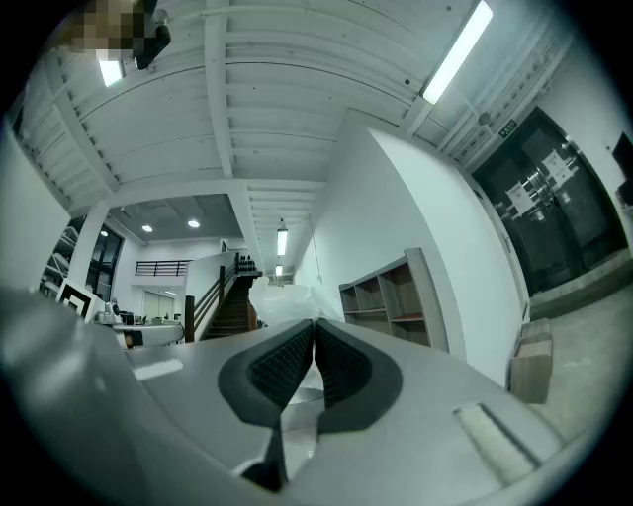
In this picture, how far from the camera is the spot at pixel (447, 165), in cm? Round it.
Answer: 127 cm
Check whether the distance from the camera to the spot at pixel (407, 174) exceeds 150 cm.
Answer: no
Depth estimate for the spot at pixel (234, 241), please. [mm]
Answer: 7528 mm
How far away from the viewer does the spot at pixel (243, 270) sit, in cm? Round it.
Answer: 689 cm
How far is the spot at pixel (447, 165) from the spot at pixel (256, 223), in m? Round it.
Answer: 3.13 m
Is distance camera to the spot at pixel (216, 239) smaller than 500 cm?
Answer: no
